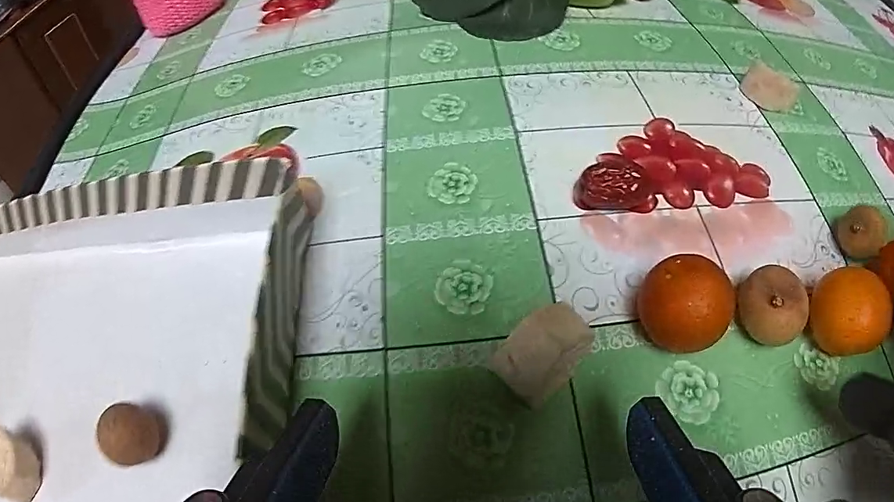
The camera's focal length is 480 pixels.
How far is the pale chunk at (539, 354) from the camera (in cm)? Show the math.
True size: about 2.9 cm
Edges: (509, 387), (579, 314)
Apparent size = sqrt((579 - 509)^2 + (387 - 314)^2) = 101 px
Distance from the camera = focal length * true size / apparent size = 480 * 2.9 / 101 = 13.8 cm
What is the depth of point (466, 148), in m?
0.20
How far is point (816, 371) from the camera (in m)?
0.14
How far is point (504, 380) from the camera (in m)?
0.14
